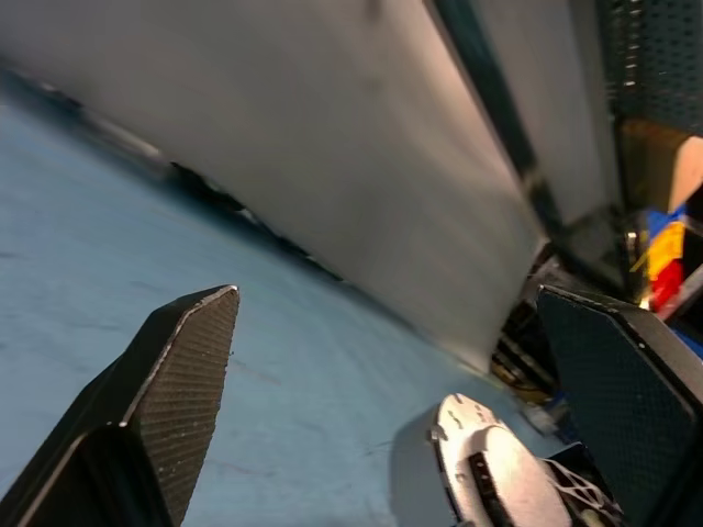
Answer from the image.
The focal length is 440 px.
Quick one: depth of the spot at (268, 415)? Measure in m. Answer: 0.319 m
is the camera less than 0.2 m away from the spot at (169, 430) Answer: yep
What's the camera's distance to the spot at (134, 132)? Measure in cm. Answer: 55.9 cm
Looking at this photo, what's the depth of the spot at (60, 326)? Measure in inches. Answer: 9.7 in
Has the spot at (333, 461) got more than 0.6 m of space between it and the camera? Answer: nope
